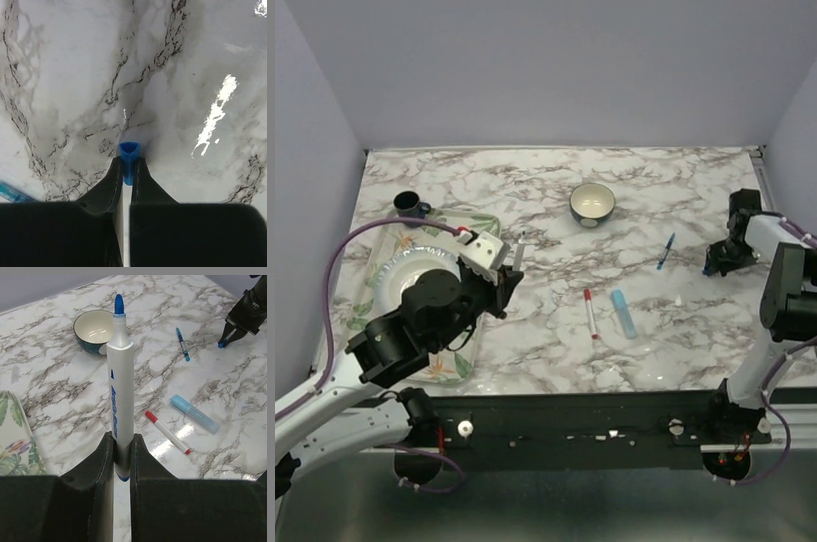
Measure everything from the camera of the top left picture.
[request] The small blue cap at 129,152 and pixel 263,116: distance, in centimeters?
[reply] 7.9cm
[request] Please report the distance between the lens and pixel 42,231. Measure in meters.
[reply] 0.032m
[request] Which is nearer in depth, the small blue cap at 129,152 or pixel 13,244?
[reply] Pixel 13,244
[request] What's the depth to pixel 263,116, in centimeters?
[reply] 11.6cm
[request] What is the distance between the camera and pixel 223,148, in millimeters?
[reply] 133mm
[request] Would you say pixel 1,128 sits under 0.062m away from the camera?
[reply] Nope
